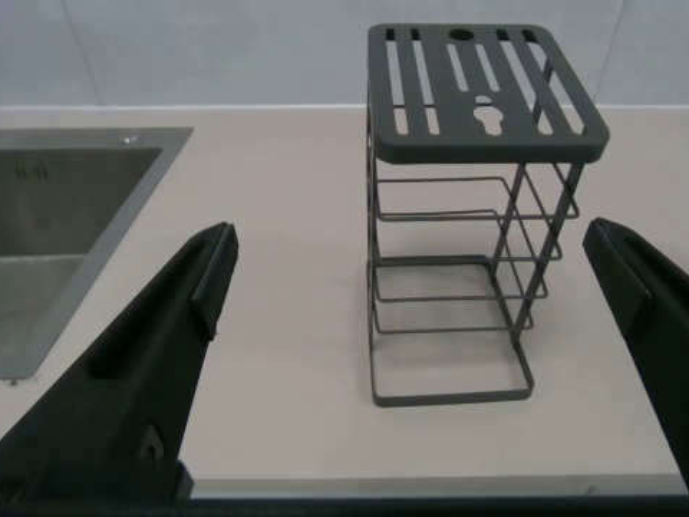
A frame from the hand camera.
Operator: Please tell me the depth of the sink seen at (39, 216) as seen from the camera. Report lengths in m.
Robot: 0.658
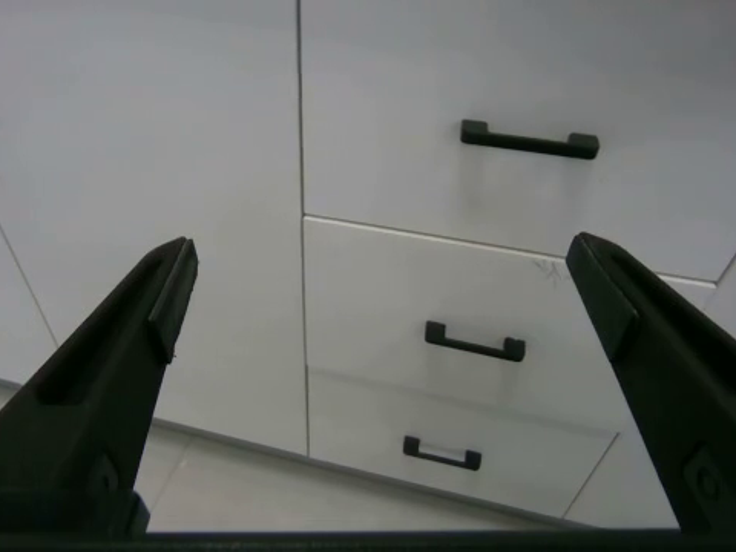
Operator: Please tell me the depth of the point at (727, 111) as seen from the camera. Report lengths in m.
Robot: 0.356
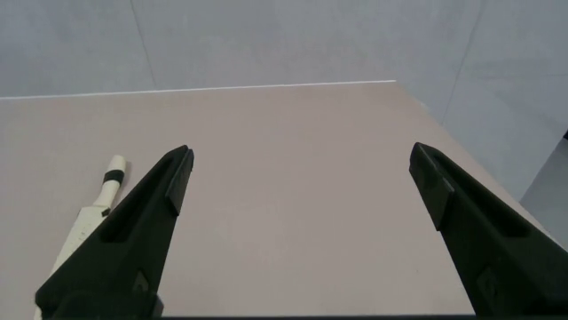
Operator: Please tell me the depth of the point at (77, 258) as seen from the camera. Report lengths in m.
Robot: 0.070
